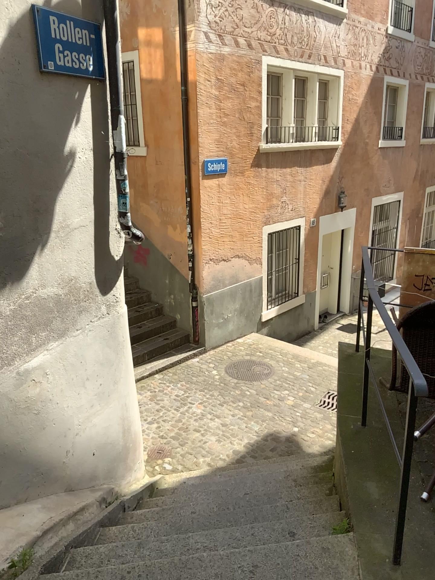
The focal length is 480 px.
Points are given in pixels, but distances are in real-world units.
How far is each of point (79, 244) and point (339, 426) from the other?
194 centimetres

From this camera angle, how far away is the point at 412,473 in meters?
2.55

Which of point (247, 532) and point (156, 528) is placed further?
point (156, 528)

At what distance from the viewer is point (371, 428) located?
302 centimetres

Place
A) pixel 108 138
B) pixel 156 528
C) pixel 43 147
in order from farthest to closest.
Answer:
1. pixel 108 138
2. pixel 156 528
3. pixel 43 147

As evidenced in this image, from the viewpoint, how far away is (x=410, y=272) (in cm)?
373

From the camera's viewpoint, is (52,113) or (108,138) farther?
(108,138)

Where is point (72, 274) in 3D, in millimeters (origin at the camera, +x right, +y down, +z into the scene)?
(-860, -83, 2848)

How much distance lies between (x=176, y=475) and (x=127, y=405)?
100 centimetres

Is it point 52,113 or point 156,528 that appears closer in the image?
point 52,113

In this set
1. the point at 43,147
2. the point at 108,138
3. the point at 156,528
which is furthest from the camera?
the point at 108,138

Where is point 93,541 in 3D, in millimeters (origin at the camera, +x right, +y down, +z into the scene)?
(-673, 1358, 2592)

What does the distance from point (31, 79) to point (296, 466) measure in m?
3.46

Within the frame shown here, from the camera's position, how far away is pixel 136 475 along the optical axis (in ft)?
12.4

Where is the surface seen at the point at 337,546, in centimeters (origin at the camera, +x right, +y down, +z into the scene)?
(54, 117, 219)

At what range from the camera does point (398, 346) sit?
2971 mm

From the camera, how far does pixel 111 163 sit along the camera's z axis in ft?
9.76

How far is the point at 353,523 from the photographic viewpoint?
7.79 feet

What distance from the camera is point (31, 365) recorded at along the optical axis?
8.66 ft

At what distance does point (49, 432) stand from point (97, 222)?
1.29 metres

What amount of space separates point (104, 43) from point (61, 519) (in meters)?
2.67

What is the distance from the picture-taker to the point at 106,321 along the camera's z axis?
322 centimetres

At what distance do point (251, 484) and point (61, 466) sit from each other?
1396 mm
